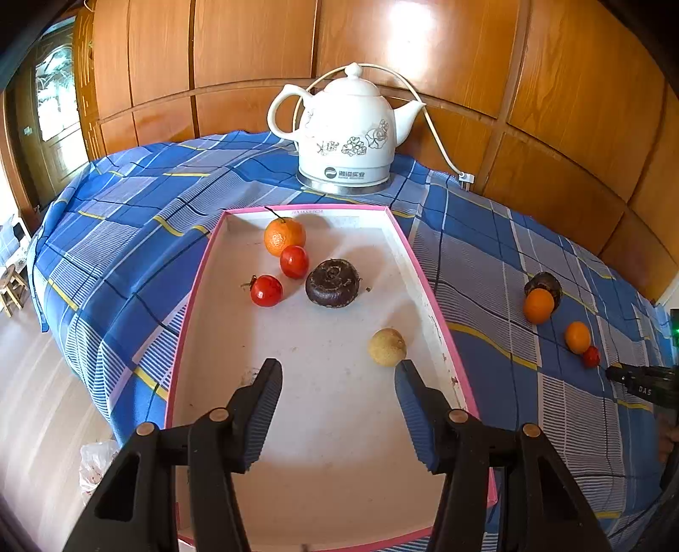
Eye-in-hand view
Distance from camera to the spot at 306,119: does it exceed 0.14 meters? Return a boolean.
True
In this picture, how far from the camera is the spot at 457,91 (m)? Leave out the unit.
0.33
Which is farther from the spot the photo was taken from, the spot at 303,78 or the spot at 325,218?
spot at 303,78
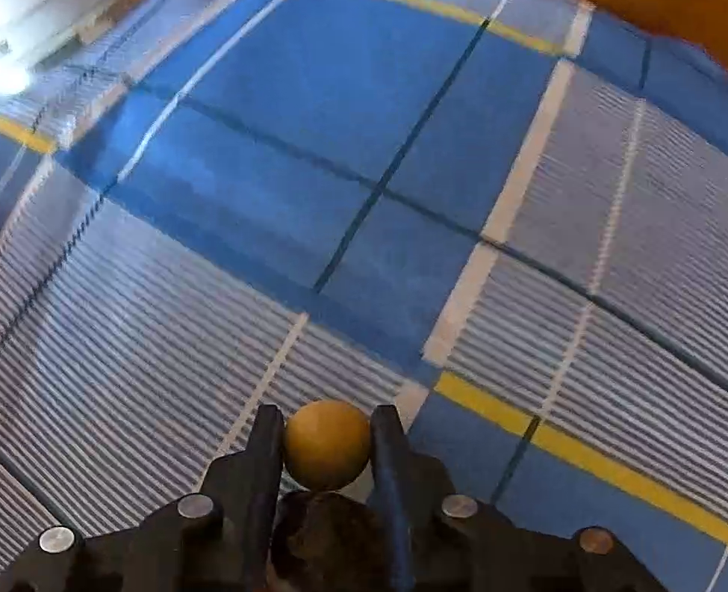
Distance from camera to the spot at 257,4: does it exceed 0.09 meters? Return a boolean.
True
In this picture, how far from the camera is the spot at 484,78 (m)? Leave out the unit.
0.17
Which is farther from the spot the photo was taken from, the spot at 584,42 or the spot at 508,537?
spot at 584,42
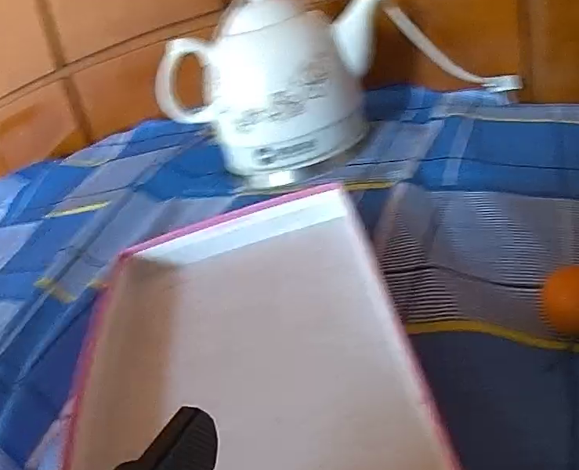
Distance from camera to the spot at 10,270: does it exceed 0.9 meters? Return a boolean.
False
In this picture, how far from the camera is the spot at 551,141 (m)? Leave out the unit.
0.40
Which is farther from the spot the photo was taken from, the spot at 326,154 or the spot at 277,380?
spot at 326,154
